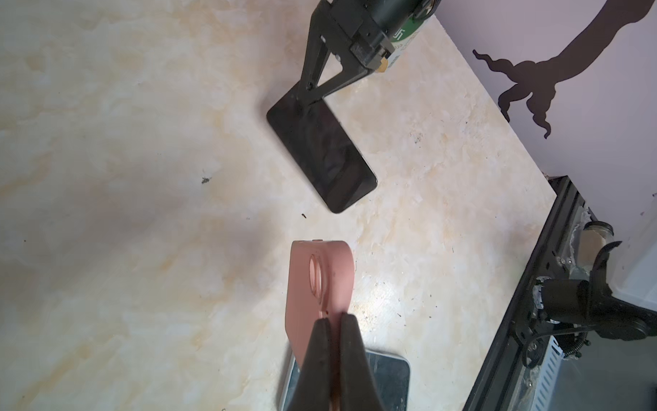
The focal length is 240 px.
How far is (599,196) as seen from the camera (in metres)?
0.548

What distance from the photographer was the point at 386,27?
0.688 feet

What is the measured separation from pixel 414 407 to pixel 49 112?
1.590 feet

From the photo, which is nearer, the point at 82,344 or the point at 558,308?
the point at 82,344

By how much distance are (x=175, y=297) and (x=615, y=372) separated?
76.8cm

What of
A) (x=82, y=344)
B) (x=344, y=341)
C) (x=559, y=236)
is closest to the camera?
(x=344, y=341)

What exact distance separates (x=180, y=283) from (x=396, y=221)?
27.1 centimetres

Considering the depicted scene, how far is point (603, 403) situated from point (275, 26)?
81.0 cm

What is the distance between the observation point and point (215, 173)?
0.270 meters

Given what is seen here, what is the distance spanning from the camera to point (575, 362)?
43.1cm

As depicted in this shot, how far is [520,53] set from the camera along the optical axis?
20.27 inches

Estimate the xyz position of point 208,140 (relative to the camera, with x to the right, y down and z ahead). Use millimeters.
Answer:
(-137, -70, 274)

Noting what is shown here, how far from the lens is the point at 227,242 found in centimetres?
26.0

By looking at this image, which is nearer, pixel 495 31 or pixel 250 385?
pixel 250 385

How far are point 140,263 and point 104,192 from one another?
0.071 metres

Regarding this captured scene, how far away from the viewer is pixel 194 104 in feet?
0.907

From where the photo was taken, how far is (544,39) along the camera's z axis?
478 mm

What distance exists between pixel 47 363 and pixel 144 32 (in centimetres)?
31.0

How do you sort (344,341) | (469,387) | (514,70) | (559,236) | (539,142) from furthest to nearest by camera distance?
(539,142)
(514,70)
(559,236)
(469,387)
(344,341)

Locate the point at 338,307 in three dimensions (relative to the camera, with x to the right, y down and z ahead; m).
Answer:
(0.004, 0.036, 0.094)

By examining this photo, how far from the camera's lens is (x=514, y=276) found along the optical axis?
42.6cm

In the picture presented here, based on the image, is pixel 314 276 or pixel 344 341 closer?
pixel 344 341

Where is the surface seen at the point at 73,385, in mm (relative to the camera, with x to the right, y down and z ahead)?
(-199, 131, 196)
